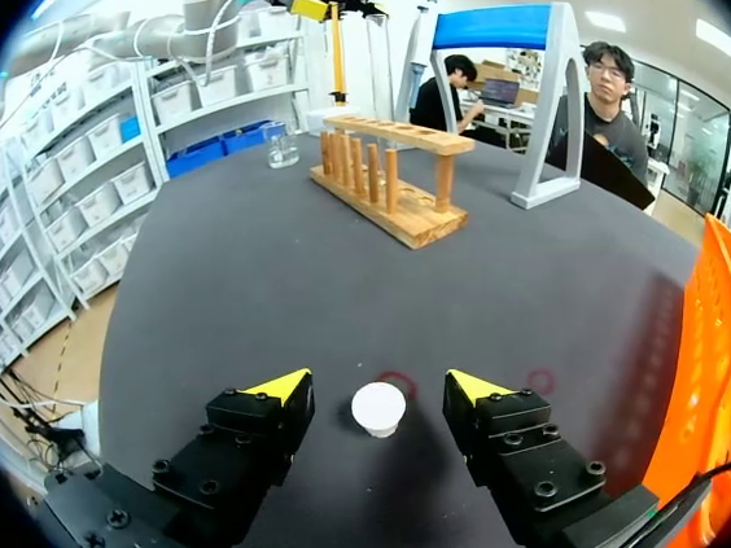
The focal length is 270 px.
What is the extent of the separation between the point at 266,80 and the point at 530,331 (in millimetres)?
1998

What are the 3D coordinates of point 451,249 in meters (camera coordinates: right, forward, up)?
(0.073, 0.223, 0.021)

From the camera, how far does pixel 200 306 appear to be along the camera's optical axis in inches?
7.77

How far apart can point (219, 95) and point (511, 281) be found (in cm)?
196.3

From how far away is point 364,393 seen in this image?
0.107m

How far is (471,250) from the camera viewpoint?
219 mm

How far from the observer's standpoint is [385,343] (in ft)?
0.520

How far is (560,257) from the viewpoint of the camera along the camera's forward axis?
0.657 ft

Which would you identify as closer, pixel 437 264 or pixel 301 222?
pixel 437 264

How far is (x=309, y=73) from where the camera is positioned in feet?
5.053

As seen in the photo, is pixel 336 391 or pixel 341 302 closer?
pixel 336 391

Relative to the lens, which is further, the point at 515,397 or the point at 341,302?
the point at 341,302

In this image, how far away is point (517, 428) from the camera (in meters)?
0.062

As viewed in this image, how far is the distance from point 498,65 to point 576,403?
14.300 feet

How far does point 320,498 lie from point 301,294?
0.139 metres

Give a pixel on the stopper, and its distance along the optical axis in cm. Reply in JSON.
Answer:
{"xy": [380, 411], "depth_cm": 10.0}

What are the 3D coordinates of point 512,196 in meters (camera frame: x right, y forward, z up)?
(0.173, 0.281, 0.093)

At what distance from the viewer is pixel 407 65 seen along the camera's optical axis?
0.374 meters
